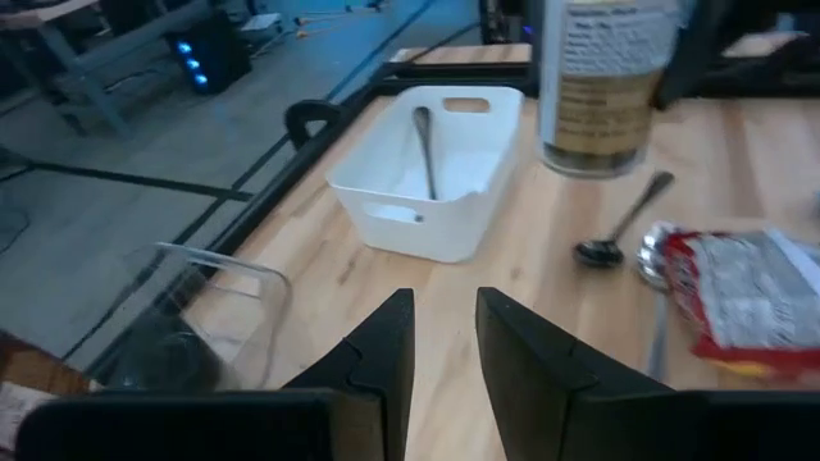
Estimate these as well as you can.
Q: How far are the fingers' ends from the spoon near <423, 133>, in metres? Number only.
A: 0.40
